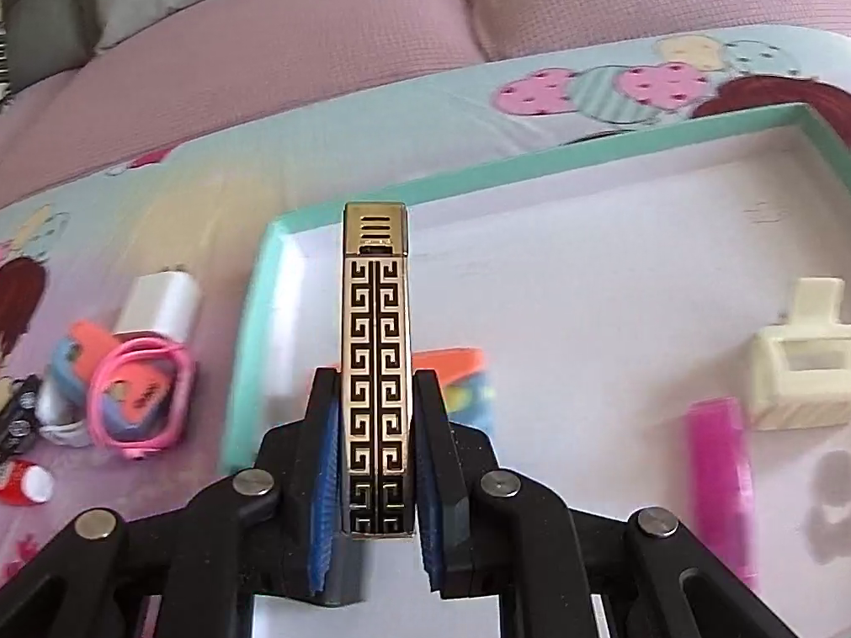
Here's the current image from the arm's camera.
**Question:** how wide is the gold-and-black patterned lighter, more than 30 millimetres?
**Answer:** No

